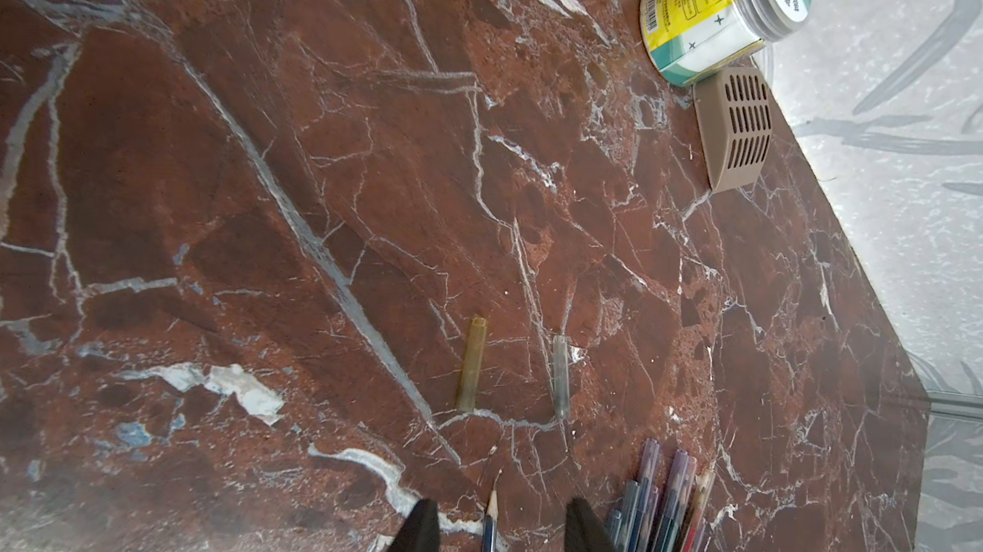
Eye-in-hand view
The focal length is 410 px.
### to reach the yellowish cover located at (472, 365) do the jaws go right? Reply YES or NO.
NO.

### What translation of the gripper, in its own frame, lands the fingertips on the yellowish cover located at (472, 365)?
Left 0.6 inches, then down 1.8 inches, then forward 4.6 inches.

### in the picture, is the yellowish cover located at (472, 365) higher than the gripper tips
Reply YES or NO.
YES.

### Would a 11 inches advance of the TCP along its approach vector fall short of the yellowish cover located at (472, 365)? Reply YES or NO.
NO.

